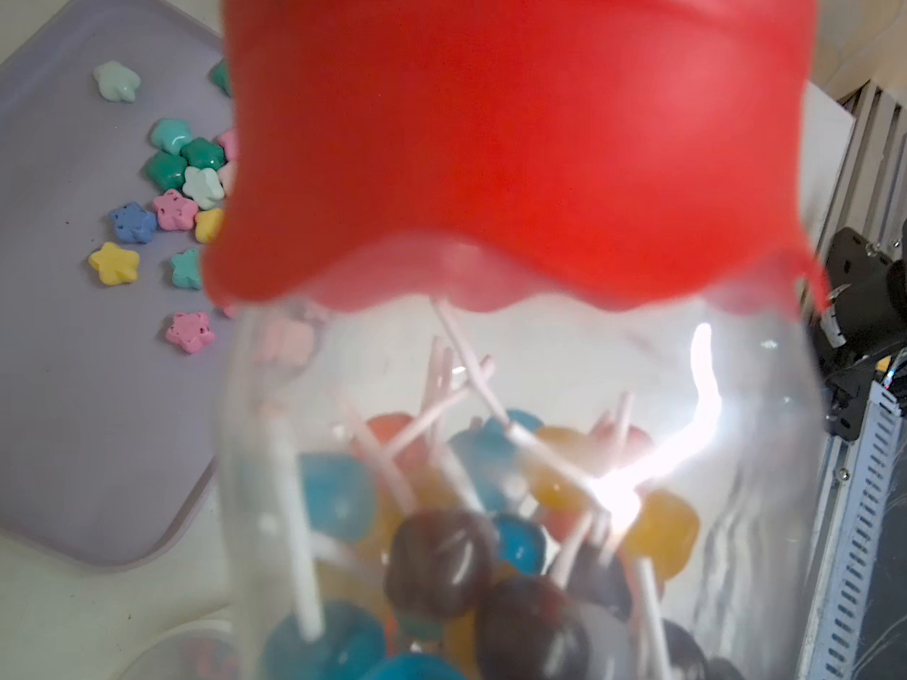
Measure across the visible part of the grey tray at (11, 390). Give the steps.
Real size: about 28.5 cm
Opposite edges: (28, 41), (28, 541)
Size in pixels = 541 - 41 = 500 px
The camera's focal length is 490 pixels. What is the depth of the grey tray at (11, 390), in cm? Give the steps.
Depth = focal length * real size / size in pixels = 490 * 28.5 / 500 = 27.9 cm
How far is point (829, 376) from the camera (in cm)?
42.3
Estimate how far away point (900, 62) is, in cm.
53.1
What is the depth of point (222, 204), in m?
0.314
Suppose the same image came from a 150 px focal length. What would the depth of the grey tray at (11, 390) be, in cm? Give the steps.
Depth = focal length * real size / size in pixels = 150 * 28.5 / 500 = 8.6 cm
